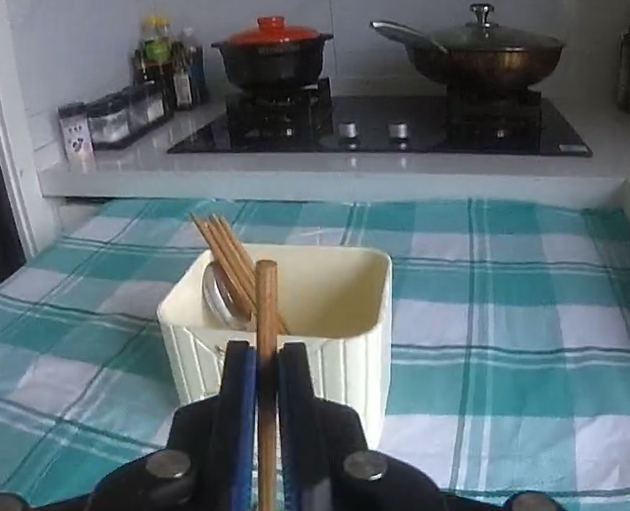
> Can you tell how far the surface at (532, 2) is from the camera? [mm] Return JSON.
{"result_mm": 1114}
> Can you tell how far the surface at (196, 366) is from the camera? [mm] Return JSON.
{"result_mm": 380}
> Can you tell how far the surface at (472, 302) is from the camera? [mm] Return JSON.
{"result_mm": 581}
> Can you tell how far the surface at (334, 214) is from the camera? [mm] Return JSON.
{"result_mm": 804}
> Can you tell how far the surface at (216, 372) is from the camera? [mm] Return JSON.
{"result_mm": 379}
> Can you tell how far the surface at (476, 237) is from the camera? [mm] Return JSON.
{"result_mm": 718}
